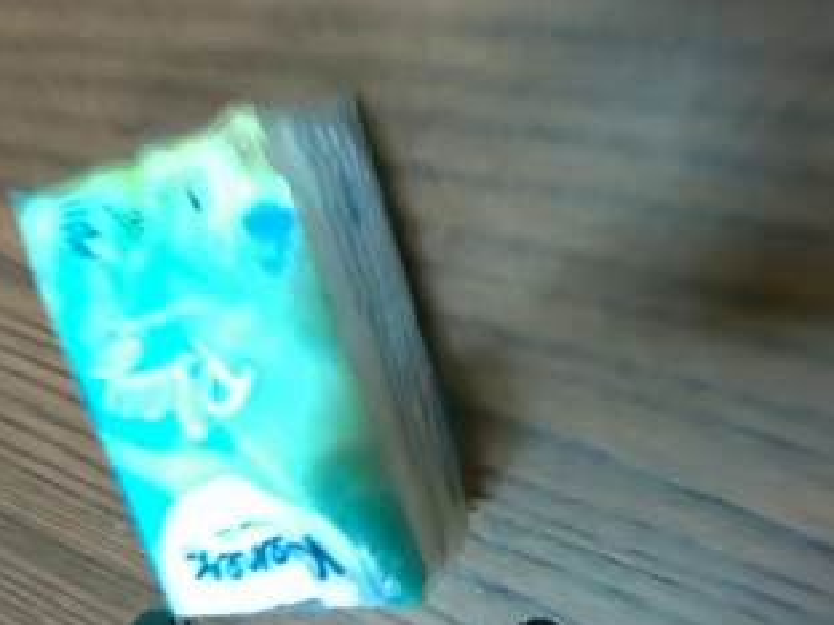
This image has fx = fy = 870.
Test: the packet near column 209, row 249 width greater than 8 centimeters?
No
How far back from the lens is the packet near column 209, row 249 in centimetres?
The camera is 11.7 centimeters from the packet near column 209, row 249.
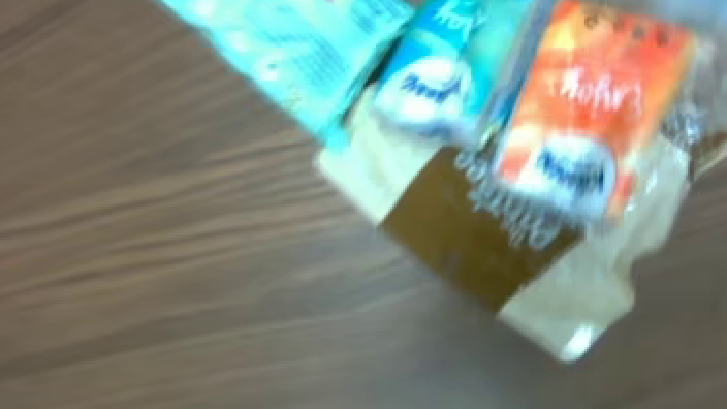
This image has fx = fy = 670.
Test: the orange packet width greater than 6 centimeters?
No
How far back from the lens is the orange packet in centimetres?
The camera is 23.8 centimeters from the orange packet.
